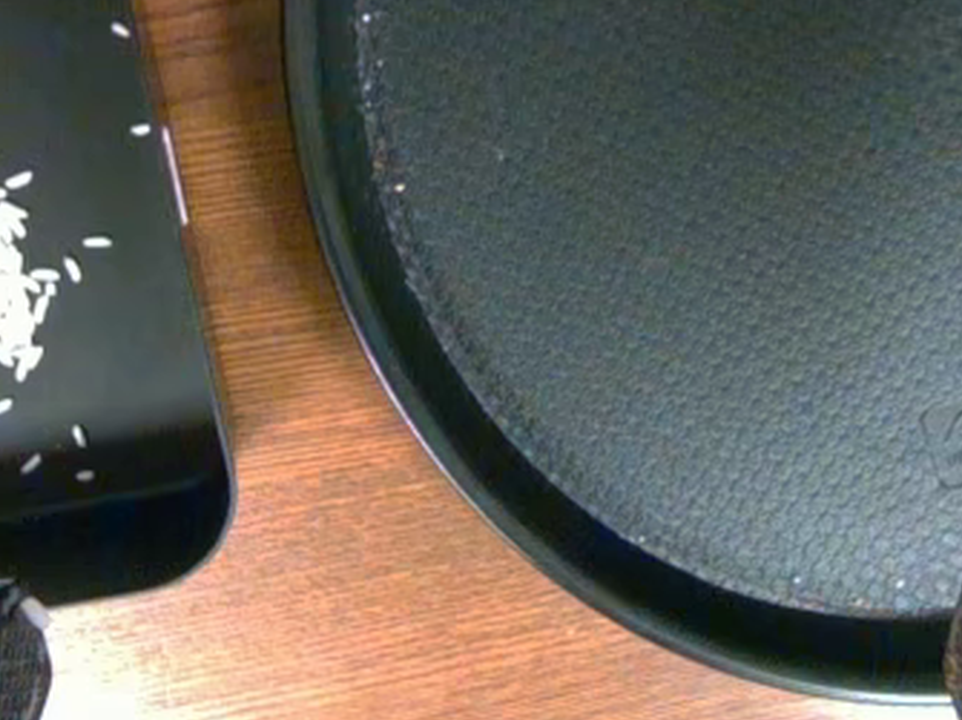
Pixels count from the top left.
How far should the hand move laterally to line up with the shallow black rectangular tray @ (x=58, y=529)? left by 4.5 in
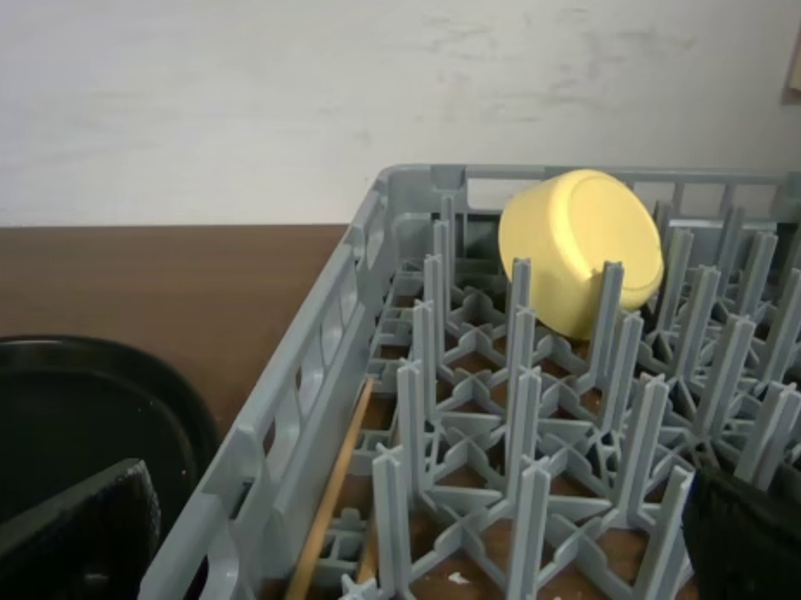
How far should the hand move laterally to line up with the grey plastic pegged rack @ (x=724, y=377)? right by 6.4 in
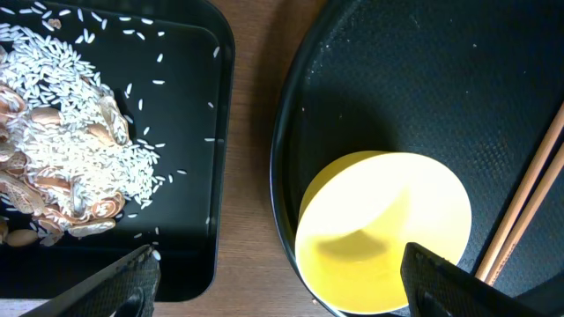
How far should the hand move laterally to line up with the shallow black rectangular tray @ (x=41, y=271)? left by 6.5 in
